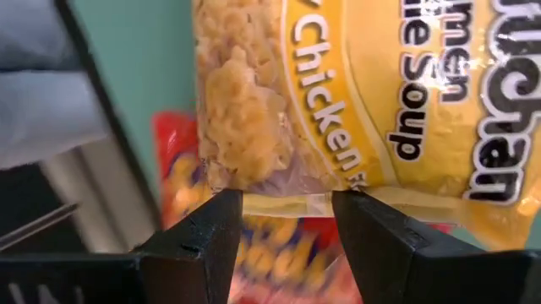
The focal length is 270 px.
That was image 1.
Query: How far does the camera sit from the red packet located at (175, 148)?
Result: It's about 5.6 inches away.
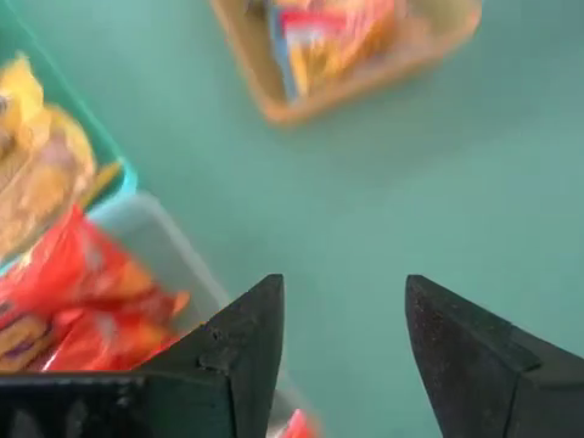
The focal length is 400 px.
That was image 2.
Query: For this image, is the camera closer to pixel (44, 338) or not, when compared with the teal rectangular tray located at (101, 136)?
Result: Yes
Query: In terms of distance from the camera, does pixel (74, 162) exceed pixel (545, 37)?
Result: No
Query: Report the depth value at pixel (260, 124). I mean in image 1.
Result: The depth is 3.7 inches.
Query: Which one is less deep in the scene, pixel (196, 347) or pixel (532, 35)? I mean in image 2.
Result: Closer: pixel (196, 347)
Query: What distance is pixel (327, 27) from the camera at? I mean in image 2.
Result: Looks like 12.3 inches.
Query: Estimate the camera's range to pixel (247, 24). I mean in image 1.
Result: The depth is 3.4 inches.
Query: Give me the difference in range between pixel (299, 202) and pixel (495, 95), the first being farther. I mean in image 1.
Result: Around 1.2 inches, I think.
